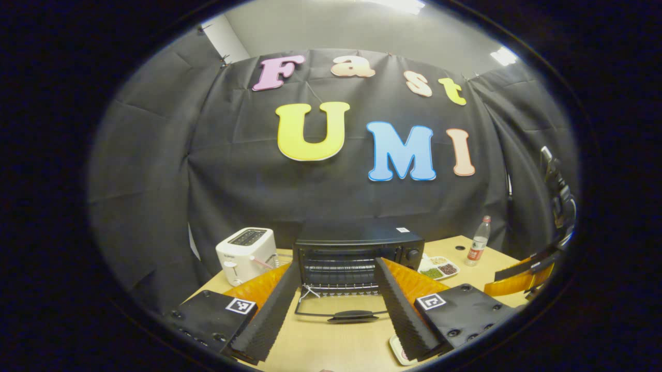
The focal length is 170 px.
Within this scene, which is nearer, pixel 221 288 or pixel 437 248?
pixel 221 288

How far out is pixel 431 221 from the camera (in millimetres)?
730

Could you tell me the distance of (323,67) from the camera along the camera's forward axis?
70.1 centimetres

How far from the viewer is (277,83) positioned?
708mm

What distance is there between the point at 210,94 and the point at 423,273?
4.789 feet

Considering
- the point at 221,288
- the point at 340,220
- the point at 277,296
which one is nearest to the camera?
the point at 277,296

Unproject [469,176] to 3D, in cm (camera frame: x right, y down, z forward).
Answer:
(81.3, -8.9, 71.2)

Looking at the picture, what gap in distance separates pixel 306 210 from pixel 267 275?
61.3cm

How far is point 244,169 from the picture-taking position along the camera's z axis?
0.689 meters

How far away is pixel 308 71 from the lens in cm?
70.2

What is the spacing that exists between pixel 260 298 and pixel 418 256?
1.435ft

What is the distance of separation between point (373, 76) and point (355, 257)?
40.60 inches

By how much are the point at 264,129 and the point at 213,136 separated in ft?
0.973

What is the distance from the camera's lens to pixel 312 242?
402 millimetres

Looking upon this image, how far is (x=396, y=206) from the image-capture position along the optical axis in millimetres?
727

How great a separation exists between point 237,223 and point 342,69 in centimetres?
111.3

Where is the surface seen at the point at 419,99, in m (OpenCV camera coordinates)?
(0.508, -0.585, 0.713)

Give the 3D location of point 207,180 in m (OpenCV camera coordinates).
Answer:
(-0.617, -0.056, 0.655)

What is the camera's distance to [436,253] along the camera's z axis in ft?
1.909

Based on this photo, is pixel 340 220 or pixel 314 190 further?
pixel 314 190

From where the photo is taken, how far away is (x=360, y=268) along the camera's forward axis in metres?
0.510

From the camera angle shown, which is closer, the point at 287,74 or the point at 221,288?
the point at 221,288

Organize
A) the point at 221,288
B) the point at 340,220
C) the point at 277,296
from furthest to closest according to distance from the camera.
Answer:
the point at 340,220 > the point at 221,288 > the point at 277,296
